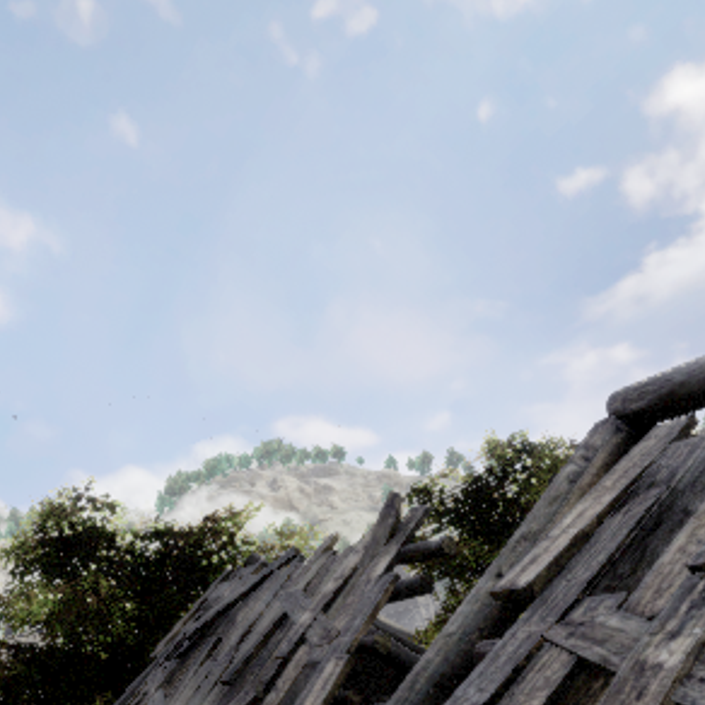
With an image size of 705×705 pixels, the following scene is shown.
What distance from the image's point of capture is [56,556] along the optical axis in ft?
62.8

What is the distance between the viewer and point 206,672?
431 inches

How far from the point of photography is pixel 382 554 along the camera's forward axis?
9.65 m

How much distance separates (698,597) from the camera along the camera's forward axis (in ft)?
13.6

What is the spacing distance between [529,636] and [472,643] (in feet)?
4.44

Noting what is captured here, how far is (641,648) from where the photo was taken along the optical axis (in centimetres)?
400

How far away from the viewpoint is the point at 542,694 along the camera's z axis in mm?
4245

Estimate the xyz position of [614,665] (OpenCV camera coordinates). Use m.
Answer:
(1.34, 1.66, 4.05)

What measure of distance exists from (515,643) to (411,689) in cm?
130

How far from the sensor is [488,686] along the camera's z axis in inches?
181

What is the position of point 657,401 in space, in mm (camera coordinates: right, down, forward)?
(2726, 563, 7681)

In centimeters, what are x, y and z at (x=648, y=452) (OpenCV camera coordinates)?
(232, 90, 666)

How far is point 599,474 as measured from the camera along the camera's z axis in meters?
7.55

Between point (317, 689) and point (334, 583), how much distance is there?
230 cm

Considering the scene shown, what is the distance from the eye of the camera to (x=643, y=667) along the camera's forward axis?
12.6 feet
